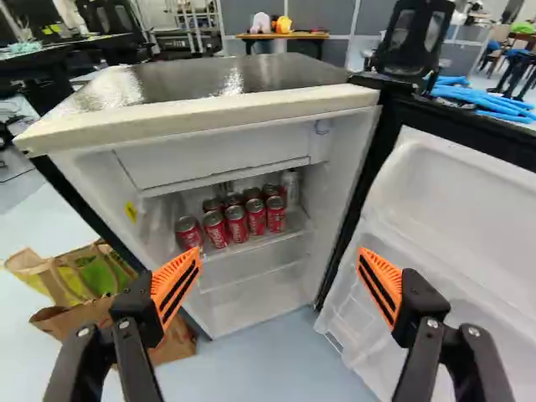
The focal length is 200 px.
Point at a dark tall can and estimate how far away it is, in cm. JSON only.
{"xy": [255, 208], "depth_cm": 53.9}
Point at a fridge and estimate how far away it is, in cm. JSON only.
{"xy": [421, 182], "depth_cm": 28.0}
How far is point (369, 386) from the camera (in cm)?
61.0
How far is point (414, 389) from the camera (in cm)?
7.7
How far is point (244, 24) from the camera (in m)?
2.346
